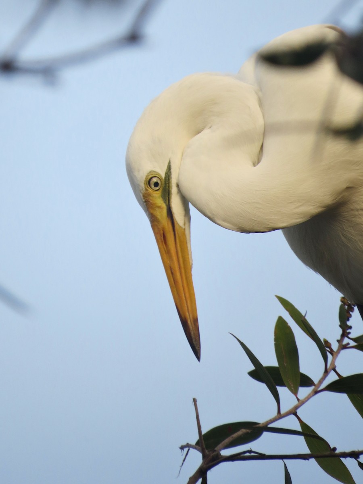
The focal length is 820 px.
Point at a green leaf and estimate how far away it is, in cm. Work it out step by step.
Pixel: (287, 355)
Opposite edges: (280, 316), (295, 395)
Size in pixels = √((295 − 280)² + (395 − 316)²) = 80 px
Actual size ≈ 5.8 cm
Distance from the camera = focal length × actual size / size in pixels = 820 × 5.8 / 80 = 59.5 cm
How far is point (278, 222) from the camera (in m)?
0.592
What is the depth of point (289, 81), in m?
0.602
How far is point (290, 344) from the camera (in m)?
0.594
